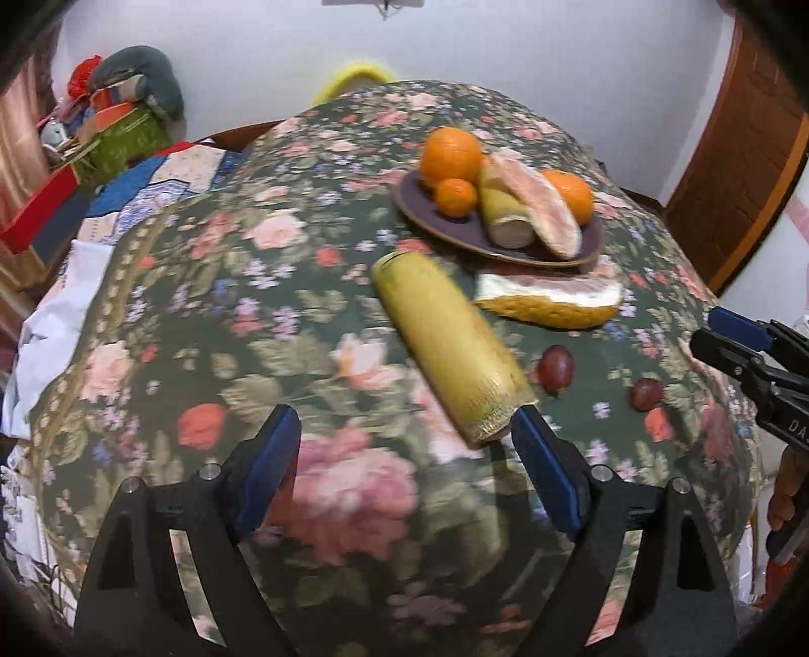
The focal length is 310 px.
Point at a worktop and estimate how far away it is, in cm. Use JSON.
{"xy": [203, 302], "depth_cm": 16.6}
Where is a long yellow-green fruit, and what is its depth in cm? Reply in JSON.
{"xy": [446, 343], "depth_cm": 14.3}
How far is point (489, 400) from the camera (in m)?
0.126
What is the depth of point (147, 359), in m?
0.150
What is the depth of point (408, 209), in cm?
22.2
